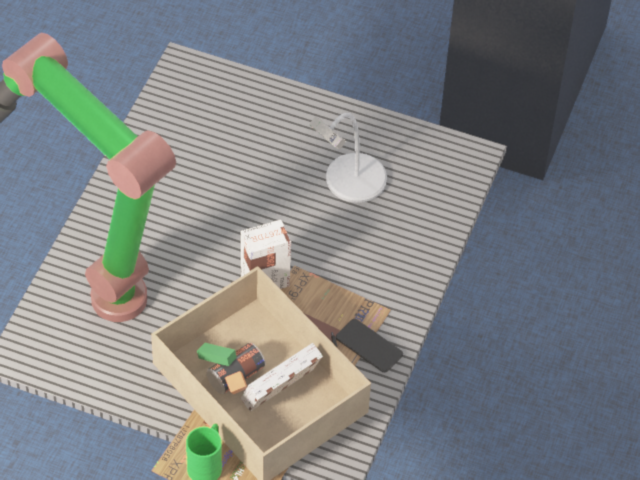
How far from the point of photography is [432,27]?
6.504 meters

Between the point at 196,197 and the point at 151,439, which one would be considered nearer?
the point at 196,197

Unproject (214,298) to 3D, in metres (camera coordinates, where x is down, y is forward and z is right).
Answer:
(0.132, 4.723, -0.237)

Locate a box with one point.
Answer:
(267, 252)

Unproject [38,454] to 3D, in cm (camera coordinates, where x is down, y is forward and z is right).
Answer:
(56.7, 555.3, -74.4)

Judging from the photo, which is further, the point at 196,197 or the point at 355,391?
the point at 196,197

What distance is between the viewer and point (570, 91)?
6.106 meters

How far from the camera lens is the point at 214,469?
4531 mm

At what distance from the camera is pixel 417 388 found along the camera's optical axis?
224.86 inches

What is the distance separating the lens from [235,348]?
15.668ft

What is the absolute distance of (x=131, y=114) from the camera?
5186mm

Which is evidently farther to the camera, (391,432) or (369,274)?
(391,432)

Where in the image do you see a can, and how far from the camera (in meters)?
(242,364), 4.676 meters

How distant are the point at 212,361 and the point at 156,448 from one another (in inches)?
37.68

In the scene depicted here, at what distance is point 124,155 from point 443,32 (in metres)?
2.376

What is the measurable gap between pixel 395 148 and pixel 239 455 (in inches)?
37.76

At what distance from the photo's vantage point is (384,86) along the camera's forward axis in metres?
6.354

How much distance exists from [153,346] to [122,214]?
368mm

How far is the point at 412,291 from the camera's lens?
4.892 meters
